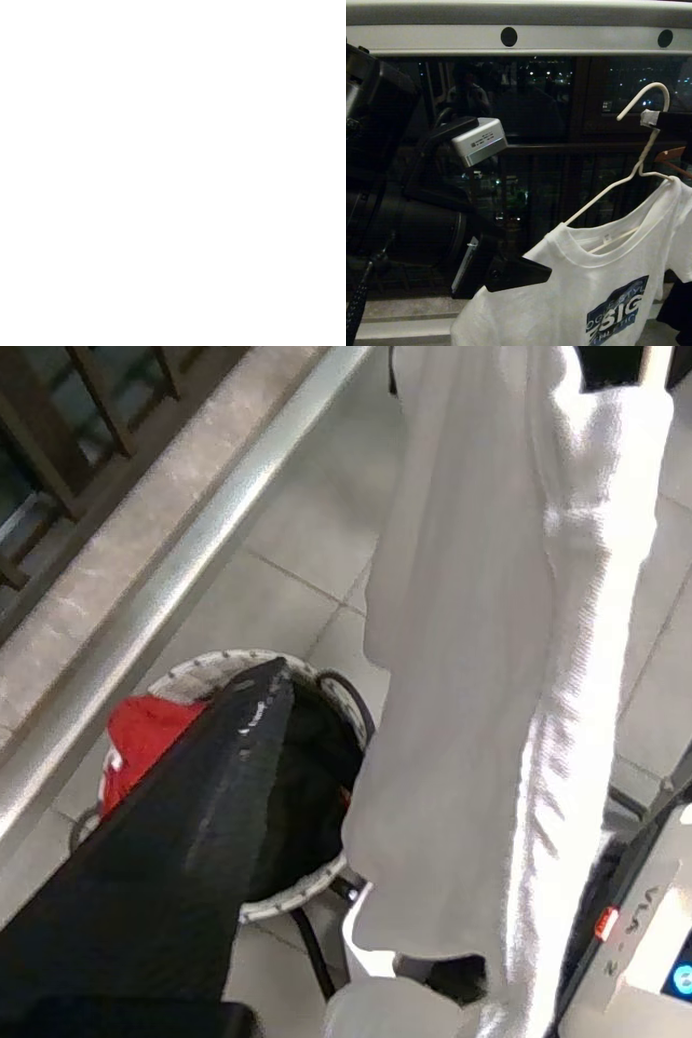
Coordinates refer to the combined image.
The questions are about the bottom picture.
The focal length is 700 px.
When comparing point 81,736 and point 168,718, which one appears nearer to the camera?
point 168,718

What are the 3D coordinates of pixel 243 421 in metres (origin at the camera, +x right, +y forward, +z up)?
(-0.163, 1.208, 0.447)

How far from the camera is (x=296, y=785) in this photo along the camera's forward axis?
3.276 feet

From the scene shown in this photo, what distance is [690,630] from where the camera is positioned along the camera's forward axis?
1375 millimetres

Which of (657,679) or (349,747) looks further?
(657,679)

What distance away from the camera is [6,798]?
1.230 m

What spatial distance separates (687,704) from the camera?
132.6 centimetres

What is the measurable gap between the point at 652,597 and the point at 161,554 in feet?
3.126

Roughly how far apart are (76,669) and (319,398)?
2.440ft

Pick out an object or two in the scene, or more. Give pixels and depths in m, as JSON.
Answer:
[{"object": "laundry basket", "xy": [284, 895], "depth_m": 0.969}]

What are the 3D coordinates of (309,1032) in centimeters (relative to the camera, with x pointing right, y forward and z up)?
(-6.0, 119.7, -57.8)

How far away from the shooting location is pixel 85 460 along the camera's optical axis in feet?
3.631

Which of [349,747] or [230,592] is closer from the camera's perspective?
[349,747]

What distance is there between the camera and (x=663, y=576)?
4.632 ft

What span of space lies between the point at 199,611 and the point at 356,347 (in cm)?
62.7

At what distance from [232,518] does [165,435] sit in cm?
23.8

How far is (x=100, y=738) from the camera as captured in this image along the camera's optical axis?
1344 mm

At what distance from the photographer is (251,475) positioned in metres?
1.308
